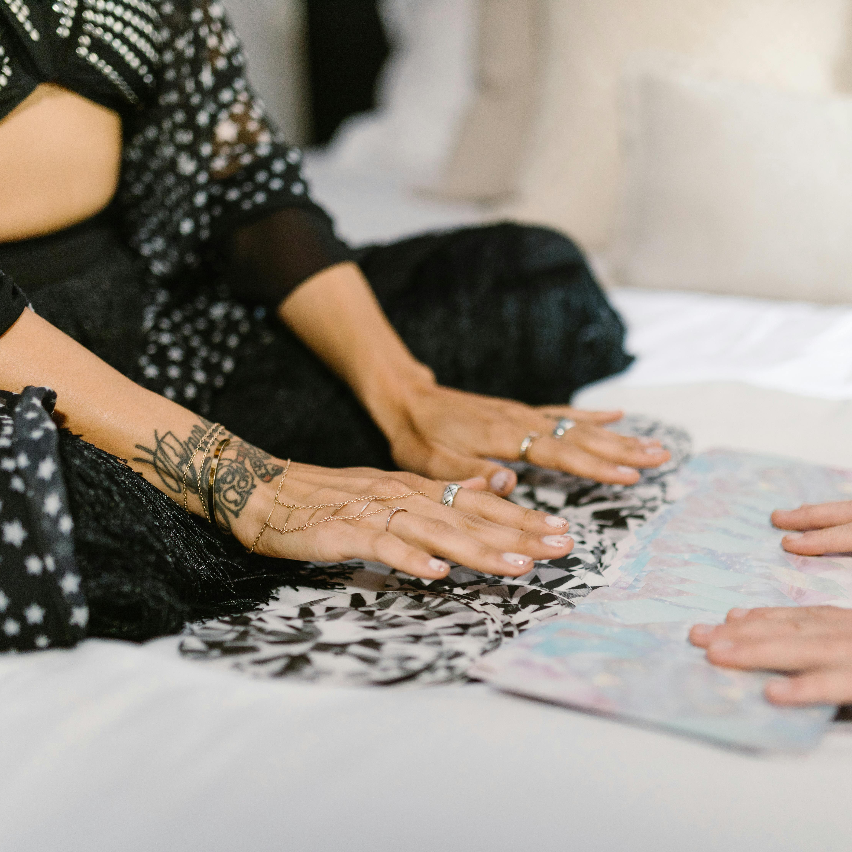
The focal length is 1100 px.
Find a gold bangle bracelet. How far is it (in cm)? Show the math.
Location: (214, 482)
Edge pixels: (213, 525), (222, 438)
Size in pixels = sqrt((222 - 213)**2 + (525 - 438)**2) = 87 px
True size ~ 5.2 cm
Distance from the camera = focal length * true size / size in pixels = 1100 * 5.2 / 87 = 65.7 cm
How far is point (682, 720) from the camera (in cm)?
48.3
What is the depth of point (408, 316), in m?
0.910
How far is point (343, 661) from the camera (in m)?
0.533
